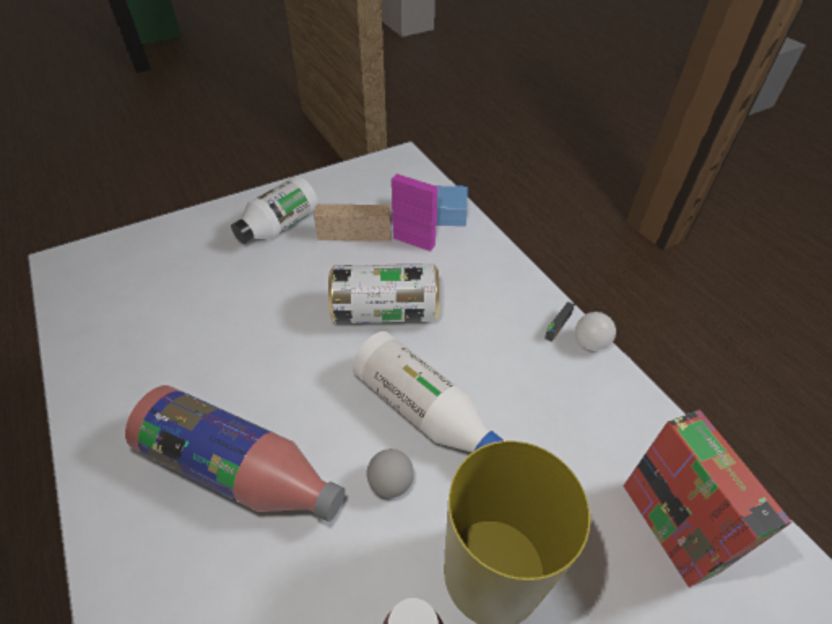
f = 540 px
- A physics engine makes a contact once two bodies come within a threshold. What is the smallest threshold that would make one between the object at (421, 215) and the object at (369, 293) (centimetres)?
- 7.1 centimetres
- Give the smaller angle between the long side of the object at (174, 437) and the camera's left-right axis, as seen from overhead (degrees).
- 25 degrees
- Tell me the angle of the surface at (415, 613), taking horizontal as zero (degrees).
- 0 degrees
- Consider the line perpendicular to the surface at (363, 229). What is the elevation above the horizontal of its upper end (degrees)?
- 0 degrees
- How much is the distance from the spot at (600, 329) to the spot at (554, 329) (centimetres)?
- 4.9 centimetres
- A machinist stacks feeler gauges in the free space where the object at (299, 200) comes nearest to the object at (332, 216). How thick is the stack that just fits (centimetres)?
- 1.6 centimetres
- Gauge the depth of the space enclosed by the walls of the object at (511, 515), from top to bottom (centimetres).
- 14.0 centimetres
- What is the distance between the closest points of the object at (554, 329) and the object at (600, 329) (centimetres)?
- 1.5 centimetres
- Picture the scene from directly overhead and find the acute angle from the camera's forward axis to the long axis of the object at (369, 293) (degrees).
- 88 degrees
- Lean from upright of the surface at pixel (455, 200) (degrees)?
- 88 degrees
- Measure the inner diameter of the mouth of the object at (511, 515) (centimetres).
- 8.8 centimetres
